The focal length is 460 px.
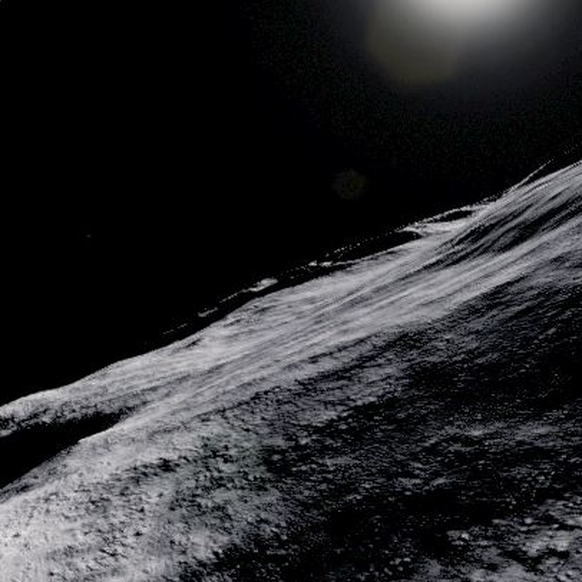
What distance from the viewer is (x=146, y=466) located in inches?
2960

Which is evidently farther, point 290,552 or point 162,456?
point 162,456

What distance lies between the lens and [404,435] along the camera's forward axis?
1937 inches

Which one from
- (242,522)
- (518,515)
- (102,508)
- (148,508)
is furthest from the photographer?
(102,508)

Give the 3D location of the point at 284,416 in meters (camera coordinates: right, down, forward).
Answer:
(-0.68, 18.64, 71.50)

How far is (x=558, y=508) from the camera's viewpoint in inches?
1169

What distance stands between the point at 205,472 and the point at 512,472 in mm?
41514

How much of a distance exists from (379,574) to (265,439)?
33427 mm

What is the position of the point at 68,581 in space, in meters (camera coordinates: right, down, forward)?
(-21.83, 28.48, 50.03)

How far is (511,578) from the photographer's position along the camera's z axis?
2739 cm

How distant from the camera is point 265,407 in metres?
79.2

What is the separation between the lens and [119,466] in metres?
80.2

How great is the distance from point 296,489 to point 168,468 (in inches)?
1103

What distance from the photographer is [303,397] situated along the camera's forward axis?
7567 centimetres

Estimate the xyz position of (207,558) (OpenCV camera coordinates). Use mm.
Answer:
(-7636, 24856, 46290)

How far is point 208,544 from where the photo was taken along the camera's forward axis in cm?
4833

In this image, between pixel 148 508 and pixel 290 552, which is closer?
pixel 290 552

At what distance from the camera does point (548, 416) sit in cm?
3871

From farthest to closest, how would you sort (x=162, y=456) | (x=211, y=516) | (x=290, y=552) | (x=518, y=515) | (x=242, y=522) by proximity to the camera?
1. (x=162, y=456)
2. (x=211, y=516)
3. (x=242, y=522)
4. (x=290, y=552)
5. (x=518, y=515)

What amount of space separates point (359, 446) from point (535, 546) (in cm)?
2513

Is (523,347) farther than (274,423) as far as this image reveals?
No

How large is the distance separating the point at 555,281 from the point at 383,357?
28143 mm

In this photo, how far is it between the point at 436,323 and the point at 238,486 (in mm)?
41085
